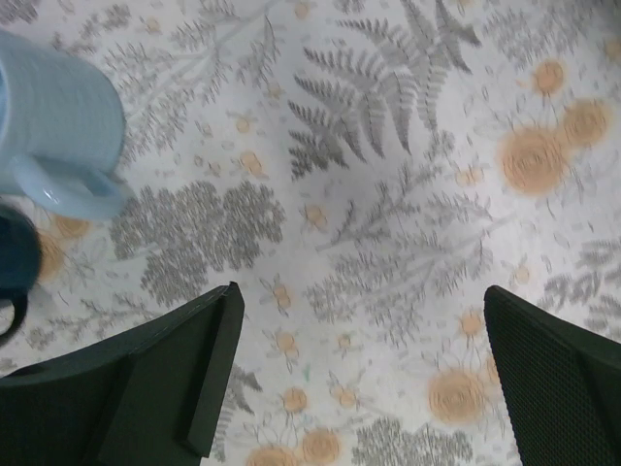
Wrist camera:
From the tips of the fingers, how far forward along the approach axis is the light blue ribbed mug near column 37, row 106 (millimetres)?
122 millimetres
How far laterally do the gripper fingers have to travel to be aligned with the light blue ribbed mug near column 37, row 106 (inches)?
7.2 inches to the left
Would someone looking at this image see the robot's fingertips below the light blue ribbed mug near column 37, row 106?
yes
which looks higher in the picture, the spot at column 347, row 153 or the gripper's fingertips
the spot at column 347, row 153
